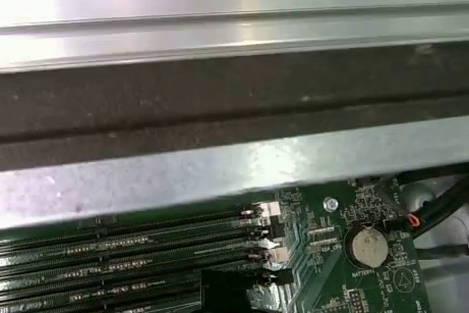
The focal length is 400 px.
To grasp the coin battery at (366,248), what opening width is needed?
Approx. 2.3 cm
